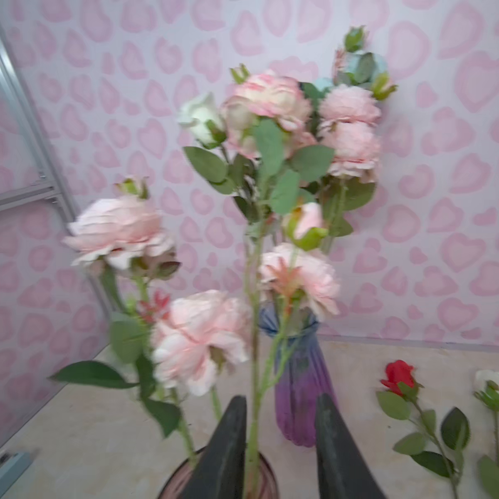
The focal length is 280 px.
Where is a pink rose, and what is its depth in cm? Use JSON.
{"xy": [206, 321], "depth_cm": 19.6}
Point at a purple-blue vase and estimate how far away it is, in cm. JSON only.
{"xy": [305, 381], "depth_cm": 40.9}
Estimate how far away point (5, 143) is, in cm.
61.2
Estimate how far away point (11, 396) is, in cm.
61.8
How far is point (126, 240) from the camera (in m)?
0.21
